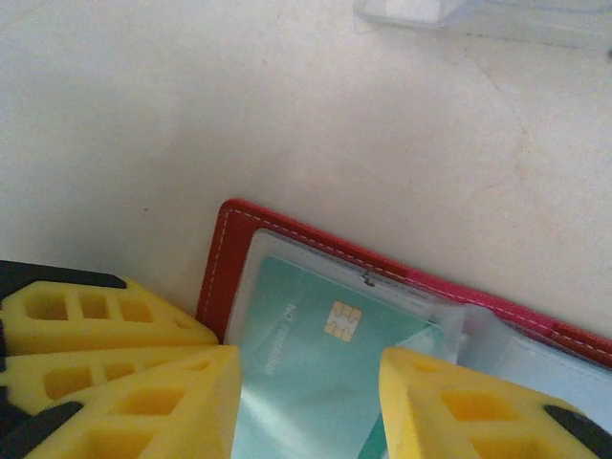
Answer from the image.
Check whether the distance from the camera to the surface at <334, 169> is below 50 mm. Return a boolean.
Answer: false
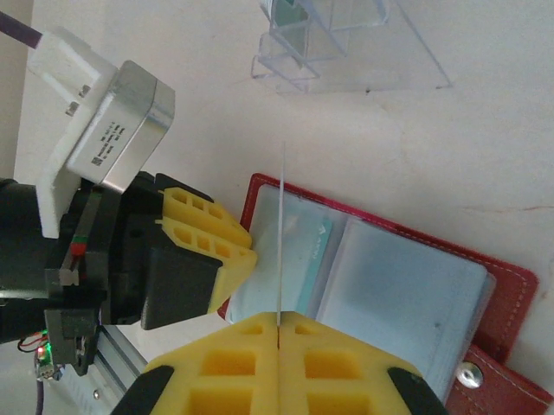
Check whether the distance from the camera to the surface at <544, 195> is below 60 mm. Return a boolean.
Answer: false
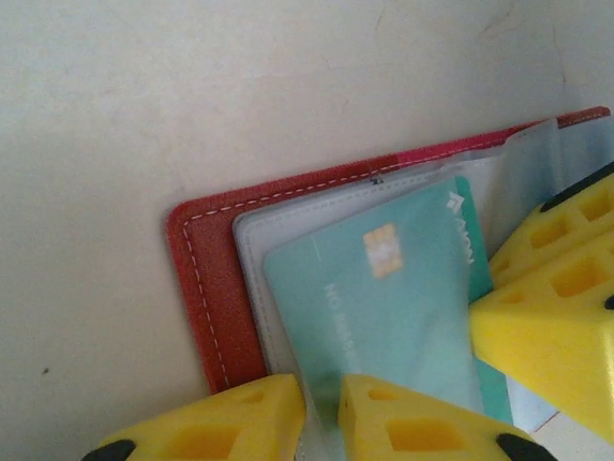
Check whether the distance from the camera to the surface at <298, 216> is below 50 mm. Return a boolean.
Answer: false
